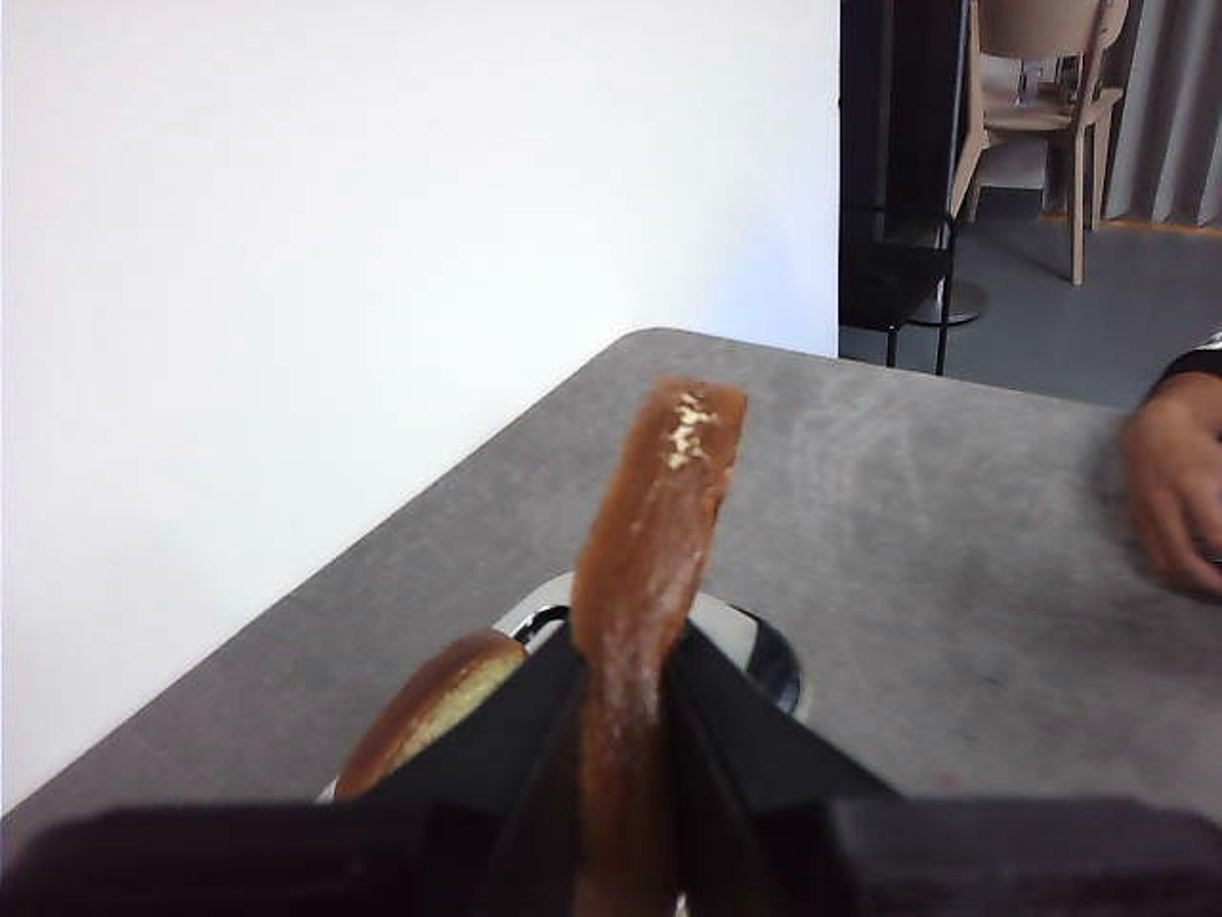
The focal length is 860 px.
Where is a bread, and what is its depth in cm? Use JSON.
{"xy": [464, 673], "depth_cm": 35.1}
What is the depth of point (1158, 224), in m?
3.056
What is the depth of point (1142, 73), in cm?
282.9
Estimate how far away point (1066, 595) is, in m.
0.642
